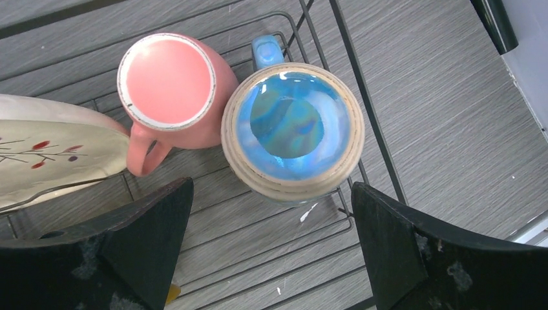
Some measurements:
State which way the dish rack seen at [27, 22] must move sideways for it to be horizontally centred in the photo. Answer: Right.
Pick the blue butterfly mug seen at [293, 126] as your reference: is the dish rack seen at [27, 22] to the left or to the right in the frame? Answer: Left.
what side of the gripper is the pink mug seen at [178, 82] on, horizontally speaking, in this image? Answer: Left.
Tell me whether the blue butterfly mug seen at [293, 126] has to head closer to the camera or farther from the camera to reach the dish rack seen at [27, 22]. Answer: Farther.
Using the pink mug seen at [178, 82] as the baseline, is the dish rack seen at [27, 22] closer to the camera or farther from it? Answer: Farther.
